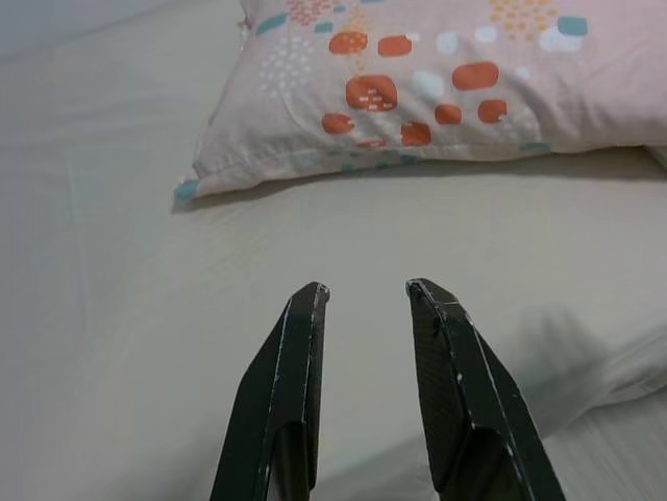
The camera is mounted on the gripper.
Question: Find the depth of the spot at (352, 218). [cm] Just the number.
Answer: 44.4

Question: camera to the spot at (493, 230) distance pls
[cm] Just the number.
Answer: 42.0

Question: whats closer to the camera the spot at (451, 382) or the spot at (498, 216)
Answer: spot at (451, 382)

